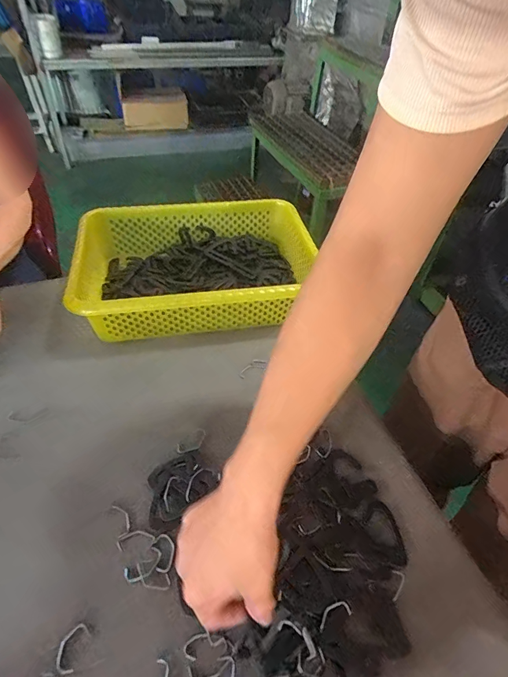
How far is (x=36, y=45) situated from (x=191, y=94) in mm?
854

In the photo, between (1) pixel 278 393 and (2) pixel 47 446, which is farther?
(2) pixel 47 446

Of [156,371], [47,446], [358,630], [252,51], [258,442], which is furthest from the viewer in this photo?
[252,51]

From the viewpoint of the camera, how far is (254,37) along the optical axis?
7.185ft

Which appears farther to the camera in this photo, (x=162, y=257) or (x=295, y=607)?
(x=162, y=257)

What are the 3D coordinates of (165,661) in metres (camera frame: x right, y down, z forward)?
(-0.072, 0.261, 0.316)

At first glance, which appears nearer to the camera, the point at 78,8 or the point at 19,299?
the point at 19,299

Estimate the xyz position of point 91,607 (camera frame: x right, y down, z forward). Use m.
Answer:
(-0.142, 0.234, 0.342)

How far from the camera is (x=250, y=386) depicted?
51.1 cm

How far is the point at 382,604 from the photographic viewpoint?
13.82 inches

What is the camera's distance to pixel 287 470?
0.916 feet

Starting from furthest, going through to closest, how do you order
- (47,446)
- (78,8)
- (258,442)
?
(78,8), (47,446), (258,442)

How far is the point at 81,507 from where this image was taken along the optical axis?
40.1 cm

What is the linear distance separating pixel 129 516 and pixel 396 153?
0.40m

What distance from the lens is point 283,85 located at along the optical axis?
205.1cm

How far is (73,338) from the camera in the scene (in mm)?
552

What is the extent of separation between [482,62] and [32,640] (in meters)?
0.51

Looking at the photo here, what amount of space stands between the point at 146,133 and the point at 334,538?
8.574 feet

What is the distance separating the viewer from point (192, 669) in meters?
0.32

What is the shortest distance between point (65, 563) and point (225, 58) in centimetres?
250.9

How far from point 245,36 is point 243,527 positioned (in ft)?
8.69

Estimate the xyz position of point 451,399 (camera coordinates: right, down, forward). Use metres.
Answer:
(0.246, 0.076, 0.489)

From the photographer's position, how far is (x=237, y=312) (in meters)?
0.55
